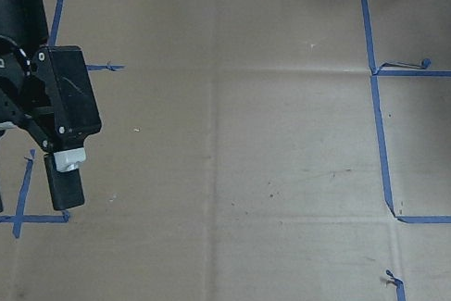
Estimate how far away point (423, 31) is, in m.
1.03
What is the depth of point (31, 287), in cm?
79.9
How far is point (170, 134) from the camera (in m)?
0.91
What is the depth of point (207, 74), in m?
0.97
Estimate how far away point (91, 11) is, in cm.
101.7
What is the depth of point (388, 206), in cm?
87.4
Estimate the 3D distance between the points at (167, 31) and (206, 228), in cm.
32.9
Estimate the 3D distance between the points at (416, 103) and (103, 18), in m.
0.50
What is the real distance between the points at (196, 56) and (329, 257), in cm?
36.8
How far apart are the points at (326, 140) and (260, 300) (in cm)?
24.9
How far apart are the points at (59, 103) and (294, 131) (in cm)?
55.0
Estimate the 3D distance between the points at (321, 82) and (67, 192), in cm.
60.7
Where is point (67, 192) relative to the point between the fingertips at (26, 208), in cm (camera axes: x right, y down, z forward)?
4.0, -1.6, -3.8
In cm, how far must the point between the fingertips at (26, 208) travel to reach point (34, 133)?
6.5
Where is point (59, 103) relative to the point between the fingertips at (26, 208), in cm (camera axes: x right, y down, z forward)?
4.0, -7.3, -5.1
